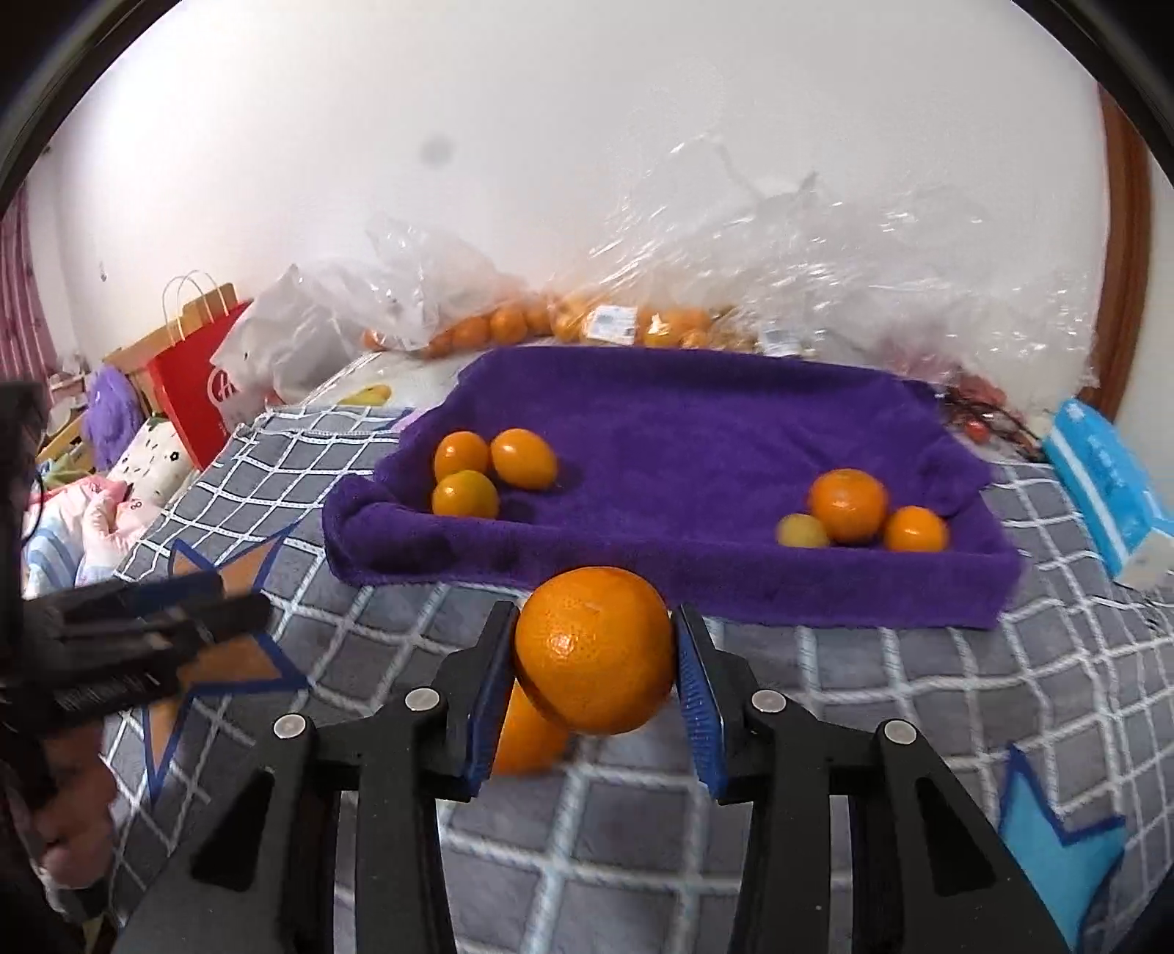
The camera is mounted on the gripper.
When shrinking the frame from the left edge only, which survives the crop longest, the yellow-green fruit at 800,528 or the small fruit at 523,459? the yellow-green fruit
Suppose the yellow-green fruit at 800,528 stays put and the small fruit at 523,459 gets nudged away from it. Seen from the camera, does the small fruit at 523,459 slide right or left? left
